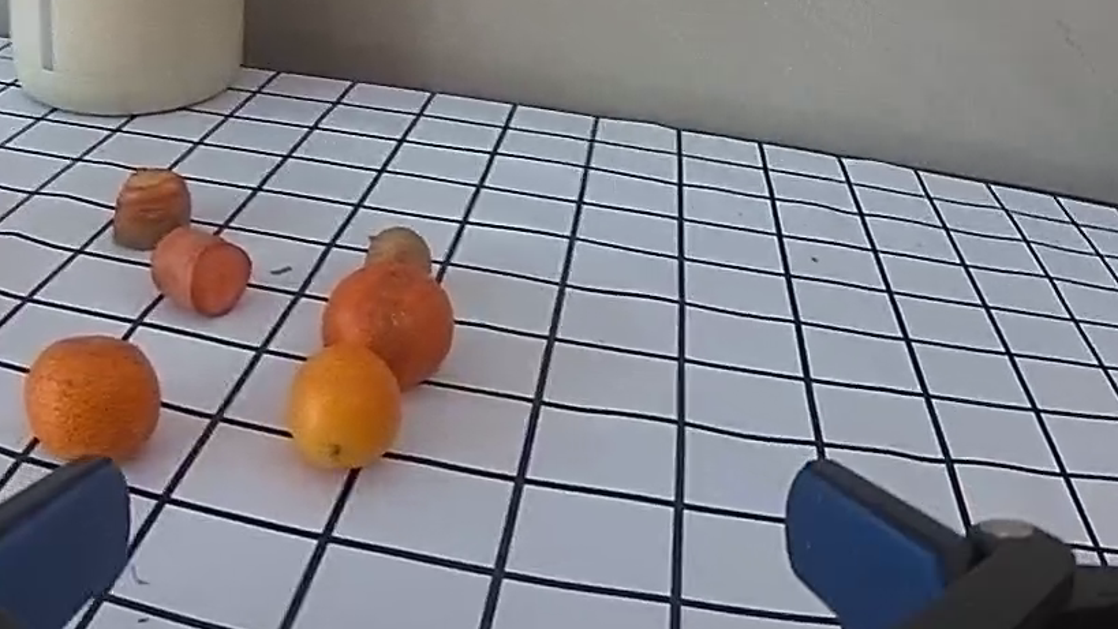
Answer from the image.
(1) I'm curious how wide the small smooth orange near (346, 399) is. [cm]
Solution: 3.3 cm
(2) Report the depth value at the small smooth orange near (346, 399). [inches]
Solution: 11.2 in
